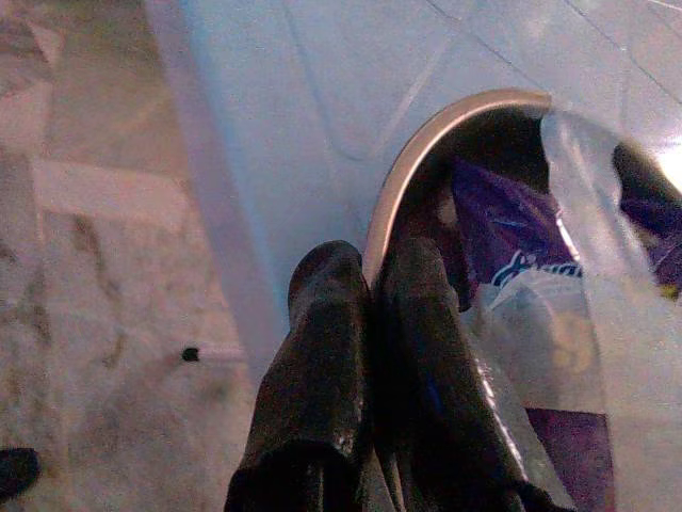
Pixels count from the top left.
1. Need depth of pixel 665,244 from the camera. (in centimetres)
14.8 cm
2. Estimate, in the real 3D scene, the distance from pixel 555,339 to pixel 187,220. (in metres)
0.823 m
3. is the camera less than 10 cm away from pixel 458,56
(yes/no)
No
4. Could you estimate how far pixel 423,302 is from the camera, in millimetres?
69 mm
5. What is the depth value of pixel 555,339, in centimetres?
10.4 cm
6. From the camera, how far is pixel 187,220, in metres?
0.841 m
